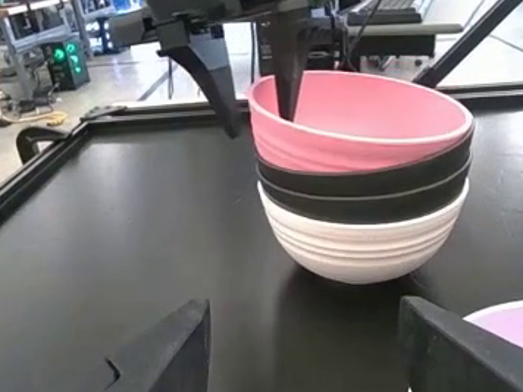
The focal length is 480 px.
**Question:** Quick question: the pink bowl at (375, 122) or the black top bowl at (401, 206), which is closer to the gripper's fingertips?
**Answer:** black top bowl

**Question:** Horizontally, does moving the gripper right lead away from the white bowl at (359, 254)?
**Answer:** no

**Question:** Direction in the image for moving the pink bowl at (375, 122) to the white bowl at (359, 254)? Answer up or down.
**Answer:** down

